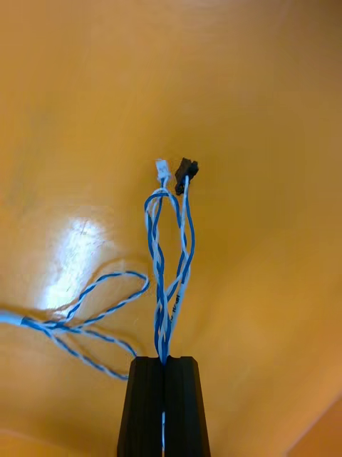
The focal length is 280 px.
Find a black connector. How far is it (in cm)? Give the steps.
Position in the image: (185, 167)
Opposite edges: (176, 193), (192, 161)
Span in the image = √((192 - 176)² + (193 - 161)²) = 36 px
Physical span ≈ 1.5 cm
Distance = focal length × physical span / span in the image = 280 × 1.5 / 36 = 11.7 cm
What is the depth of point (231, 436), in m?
0.178
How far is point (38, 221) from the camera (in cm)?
13.2
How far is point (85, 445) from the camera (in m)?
0.186
